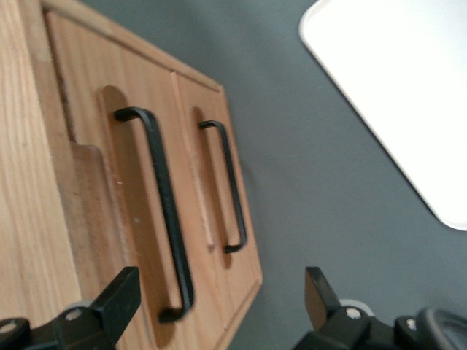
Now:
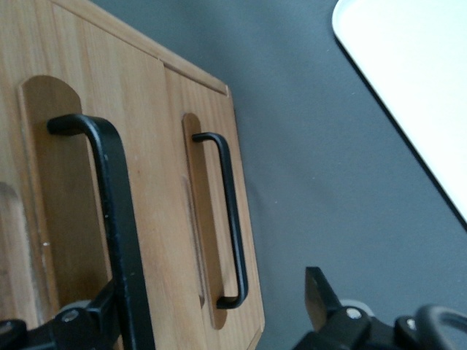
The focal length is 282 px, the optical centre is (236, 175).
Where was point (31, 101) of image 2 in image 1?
[104, 101]
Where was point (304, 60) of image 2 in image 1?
[282, 62]
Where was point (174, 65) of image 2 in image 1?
[182, 71]
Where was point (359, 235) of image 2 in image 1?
[333, 199]
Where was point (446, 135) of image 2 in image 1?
[393, 114]
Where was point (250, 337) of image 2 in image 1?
[251, 284]
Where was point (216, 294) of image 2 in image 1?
[223, 244]
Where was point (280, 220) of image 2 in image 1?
[270, 192]
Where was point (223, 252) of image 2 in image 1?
[226, 213]
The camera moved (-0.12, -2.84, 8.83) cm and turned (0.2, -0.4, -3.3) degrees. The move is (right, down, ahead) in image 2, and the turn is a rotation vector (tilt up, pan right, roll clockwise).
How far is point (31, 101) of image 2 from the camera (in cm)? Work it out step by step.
Match in image 1: (104, 101)
Lens distortion: small
With the camera's turn undone = (104, 101) rotated by (-0.2, 0.4, 3.3) degrees = (111, 95)
Shift in x = 111 - 31 = 80 px
Pixels from centre = 111 - 236 = -125 px
Depth = (focal length · move right - pixels from centre · move ahead) / shift = (282 · (-0.12) - (-125) · 8.83) / 80 = (-33.84 - (-1103.75)) / 80 = 1069.91 / 80 = 13.4 cm
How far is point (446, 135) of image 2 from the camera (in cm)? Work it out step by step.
Match in image 1: (393, 114)
Lens distortion: small
With the camera's turn undone = (393, 114) rotated by (-0.2, 0.4, 3.3) degrees = (399, 124)
Shift in x = 399 - 446 = -47 px
Pixels from centre = 399 - 236 = 163 px
Depth = (focal length · move right - pixels from centre · move ahead) / shift = (282 · (-0.12) - 163 · 8.83) / (-47) = (-33.84 - 1439.29) / (-47) = -1473.13 / (-47) = 31.3 cm
